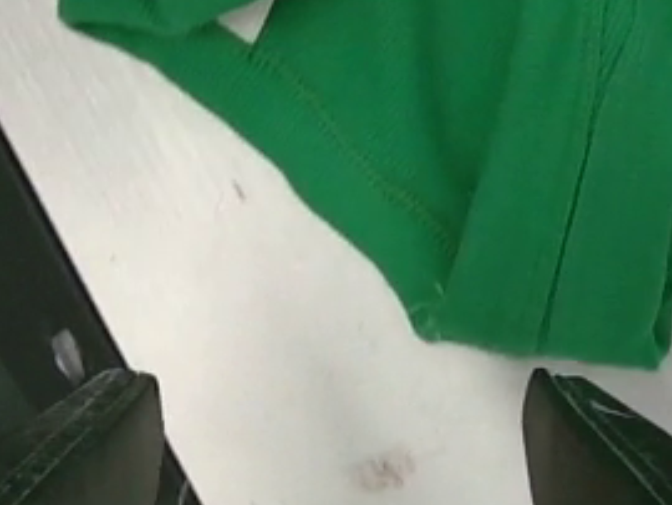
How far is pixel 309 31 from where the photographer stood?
234mm

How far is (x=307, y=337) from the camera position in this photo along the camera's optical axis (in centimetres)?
26.4

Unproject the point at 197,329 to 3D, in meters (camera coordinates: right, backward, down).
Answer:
(-0.038, -0.272, 0.021)

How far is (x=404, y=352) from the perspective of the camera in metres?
0.257

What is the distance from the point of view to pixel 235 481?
28.3 centimetres

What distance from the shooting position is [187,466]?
28.6 cm

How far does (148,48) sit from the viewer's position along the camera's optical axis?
0.243 m

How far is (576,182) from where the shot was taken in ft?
0.690

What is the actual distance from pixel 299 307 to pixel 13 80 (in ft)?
0.325

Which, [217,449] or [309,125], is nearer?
[309,125]

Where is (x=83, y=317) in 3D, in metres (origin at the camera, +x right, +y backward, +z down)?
(-0.073, -0.282, 0.019)

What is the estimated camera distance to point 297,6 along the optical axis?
0.233 m

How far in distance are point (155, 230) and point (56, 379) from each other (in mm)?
61

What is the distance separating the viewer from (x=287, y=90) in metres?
0.240

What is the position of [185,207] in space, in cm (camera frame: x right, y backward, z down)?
(-4.0, -26.2, -1.2)

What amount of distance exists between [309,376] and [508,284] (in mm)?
73

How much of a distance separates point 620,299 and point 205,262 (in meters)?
0.112

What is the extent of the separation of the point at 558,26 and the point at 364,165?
0.181 feet

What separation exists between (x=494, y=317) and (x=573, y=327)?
0.017 meters
